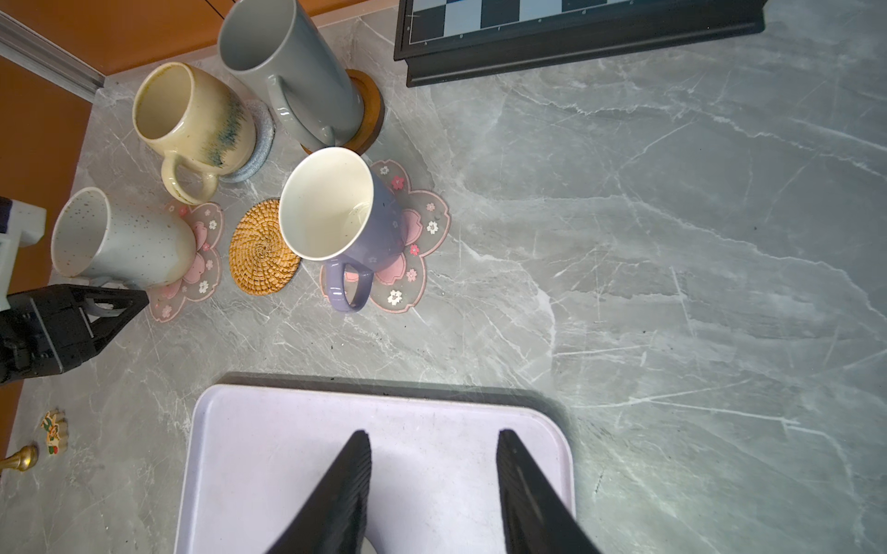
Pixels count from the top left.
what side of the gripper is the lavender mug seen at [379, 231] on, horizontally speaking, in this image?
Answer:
Left
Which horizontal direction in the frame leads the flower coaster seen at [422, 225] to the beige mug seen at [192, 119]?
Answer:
Left
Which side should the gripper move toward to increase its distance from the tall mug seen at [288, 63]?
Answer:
Right
